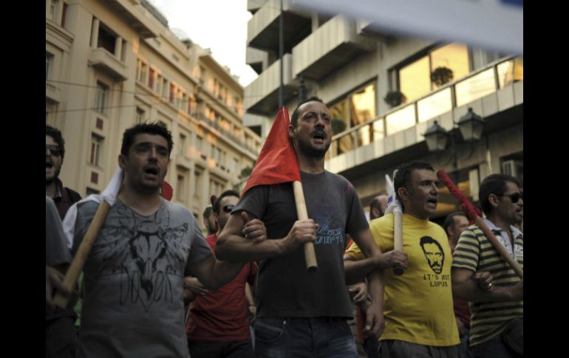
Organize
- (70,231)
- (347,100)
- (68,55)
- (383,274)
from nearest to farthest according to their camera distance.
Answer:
(70,231) → (383,274) → (68,55) → (347,100)

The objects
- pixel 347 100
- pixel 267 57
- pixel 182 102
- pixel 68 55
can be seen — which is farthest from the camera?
pixel 182 102

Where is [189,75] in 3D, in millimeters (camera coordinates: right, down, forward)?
(-5541, -6037, 32906)

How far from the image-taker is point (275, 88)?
68.7 ft

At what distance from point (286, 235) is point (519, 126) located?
11.2 metres

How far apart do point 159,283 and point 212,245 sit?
9.45 ft

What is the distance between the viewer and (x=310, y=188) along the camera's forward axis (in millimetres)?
3305

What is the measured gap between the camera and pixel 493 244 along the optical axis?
4125 millimetres

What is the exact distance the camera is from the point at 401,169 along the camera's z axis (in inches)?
172

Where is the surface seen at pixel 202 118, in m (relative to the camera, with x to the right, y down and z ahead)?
(-5.61, -4.16, 38.72)

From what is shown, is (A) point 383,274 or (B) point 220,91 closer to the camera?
(A) point 383,274

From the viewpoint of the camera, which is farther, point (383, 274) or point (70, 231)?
point (383, 274)

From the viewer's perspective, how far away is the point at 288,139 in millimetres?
3486

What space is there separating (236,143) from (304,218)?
4340 centimetres

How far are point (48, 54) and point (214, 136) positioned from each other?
106 feet

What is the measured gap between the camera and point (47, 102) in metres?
9.34

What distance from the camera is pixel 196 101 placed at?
37.0 m

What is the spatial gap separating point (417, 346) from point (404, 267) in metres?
0.54

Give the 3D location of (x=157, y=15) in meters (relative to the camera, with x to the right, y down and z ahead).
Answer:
(-1.99, -2.56, 8.84)

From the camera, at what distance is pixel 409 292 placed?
3.74 metres

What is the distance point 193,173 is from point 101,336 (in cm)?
3418

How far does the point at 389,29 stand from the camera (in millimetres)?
16000

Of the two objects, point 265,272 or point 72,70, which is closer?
point 265,272
